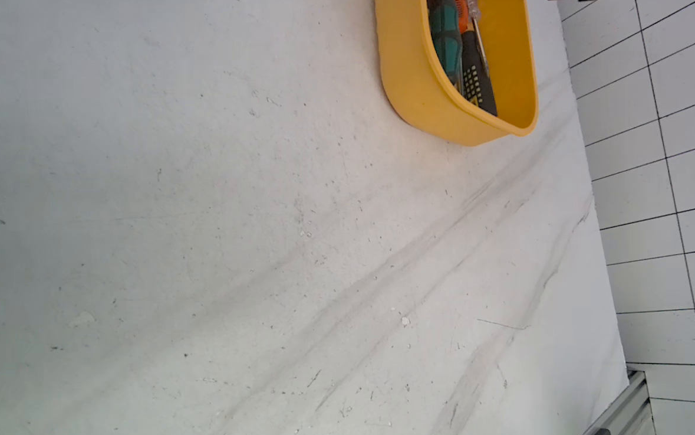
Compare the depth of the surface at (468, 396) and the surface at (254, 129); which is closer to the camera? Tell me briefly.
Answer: Pretty sure it's the surface at (254, 129).
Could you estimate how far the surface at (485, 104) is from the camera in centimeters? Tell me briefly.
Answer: 38.9cm or so.
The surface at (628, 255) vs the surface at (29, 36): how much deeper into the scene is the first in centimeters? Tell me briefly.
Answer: 43.1cm farther.
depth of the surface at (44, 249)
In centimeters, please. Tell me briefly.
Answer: Maybe 18.5cm.
